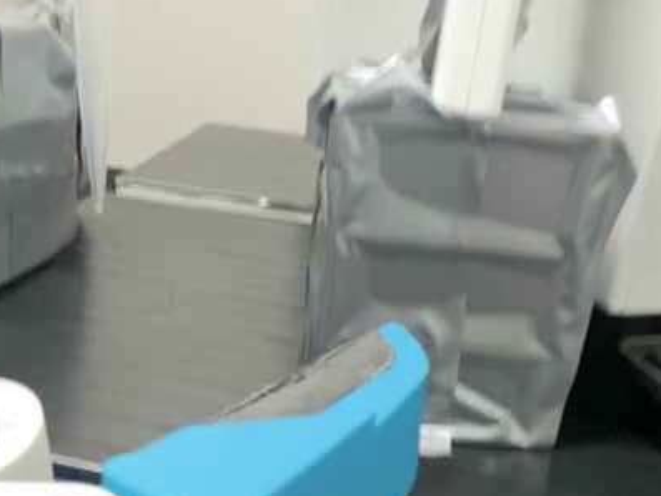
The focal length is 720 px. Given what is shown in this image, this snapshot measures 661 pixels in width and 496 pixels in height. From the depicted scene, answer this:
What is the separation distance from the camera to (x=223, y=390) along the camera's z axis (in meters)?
0.27

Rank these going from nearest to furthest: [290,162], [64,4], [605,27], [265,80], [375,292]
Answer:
[375,292]
[605,27]
[64,4]
[290,162]
[265,80]

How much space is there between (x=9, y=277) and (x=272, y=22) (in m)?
0.71

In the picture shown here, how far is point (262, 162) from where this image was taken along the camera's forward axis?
589 millimetres

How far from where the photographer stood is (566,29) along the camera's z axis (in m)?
0.28

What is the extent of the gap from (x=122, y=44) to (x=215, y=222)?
0.66m

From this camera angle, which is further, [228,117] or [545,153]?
[228,117]

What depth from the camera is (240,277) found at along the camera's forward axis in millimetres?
369

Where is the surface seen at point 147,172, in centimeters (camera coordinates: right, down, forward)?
(-13.5, -5.6, 53.2)

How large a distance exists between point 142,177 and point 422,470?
34.8 centimetres

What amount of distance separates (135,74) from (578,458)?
0.91 metres

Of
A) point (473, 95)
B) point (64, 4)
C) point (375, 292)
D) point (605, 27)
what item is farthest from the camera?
point (64, 4)

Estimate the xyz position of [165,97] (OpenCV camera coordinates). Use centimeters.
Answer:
(-23.4, -21.4, 102.2)

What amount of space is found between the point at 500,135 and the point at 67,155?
21.7cm

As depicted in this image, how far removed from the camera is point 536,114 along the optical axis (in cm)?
22.1

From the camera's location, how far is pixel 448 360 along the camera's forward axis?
0.789ft

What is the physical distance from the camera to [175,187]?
0.50 meters

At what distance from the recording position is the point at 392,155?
0.22 metres

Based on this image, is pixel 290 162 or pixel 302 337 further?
pixel 290 162

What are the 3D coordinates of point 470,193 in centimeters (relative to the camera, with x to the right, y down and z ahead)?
(4.2, -1.6, 22.2)

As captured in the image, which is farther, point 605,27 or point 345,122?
point 605,27

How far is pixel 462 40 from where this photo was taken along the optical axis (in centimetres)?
20.7

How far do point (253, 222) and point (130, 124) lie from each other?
662 mm
